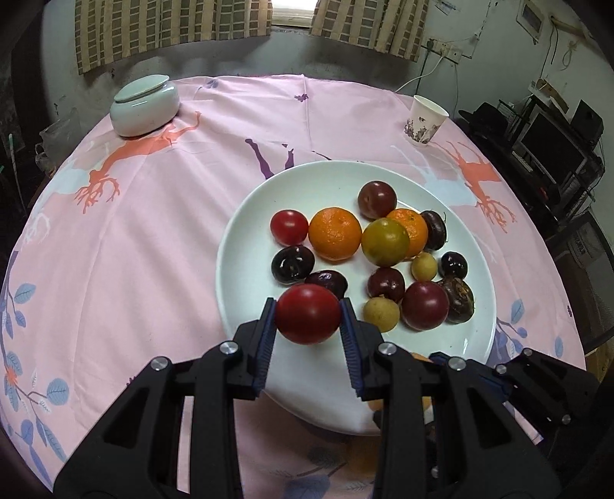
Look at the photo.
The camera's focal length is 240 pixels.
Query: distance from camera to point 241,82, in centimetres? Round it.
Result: The camera is 44 centimetres from point 241,82.
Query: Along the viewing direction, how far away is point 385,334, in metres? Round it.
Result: 0.17 metres, roughly.
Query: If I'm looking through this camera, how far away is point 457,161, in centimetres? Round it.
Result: Approximately 36 centimetres.
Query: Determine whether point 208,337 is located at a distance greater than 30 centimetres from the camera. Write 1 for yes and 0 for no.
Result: 0
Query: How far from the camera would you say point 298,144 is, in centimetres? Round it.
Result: It's 31 centimetres away.
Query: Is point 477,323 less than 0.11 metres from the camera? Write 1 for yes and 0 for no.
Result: 0
